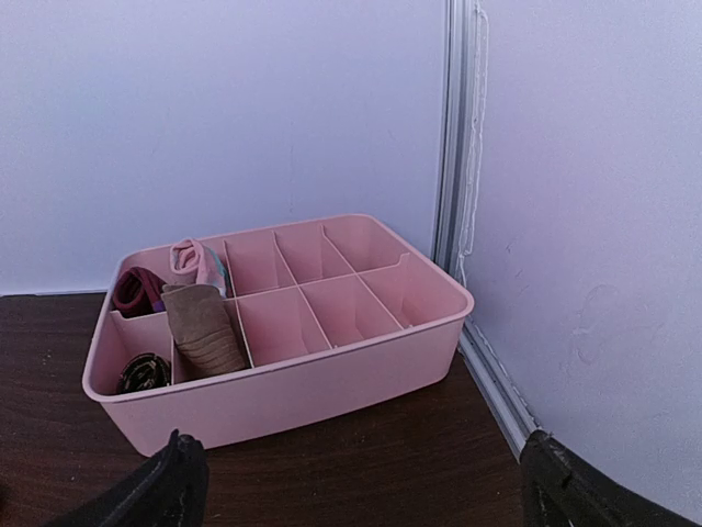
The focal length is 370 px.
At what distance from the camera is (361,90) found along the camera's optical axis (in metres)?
0.426

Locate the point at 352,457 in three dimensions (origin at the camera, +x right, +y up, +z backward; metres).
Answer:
(-0.003, -0.147, -0.254)

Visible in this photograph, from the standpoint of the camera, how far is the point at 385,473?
241 millimetres

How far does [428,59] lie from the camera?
41.9cm

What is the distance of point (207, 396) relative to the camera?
21.7 centimetres

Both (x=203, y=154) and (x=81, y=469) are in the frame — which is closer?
(x=81, y=469)

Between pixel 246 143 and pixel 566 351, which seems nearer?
pixel 566 351

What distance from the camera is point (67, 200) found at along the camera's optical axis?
41.1 centimetres

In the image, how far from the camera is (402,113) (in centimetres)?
44.6

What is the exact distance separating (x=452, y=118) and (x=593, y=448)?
38.9 cm

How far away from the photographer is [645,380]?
196 millimetres

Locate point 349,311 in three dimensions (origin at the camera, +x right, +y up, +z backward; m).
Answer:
(-0.007, -0.047, -0.353)

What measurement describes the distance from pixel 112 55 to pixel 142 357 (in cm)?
38.3

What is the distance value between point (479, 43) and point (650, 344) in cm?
34.6

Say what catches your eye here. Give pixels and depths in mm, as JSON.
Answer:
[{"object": "pink divided tray", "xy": [330, 374], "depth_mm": 250}]

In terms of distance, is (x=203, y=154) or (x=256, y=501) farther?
(x=203, y=154)

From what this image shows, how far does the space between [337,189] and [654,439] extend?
0.434 meters

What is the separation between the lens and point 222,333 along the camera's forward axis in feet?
0.880
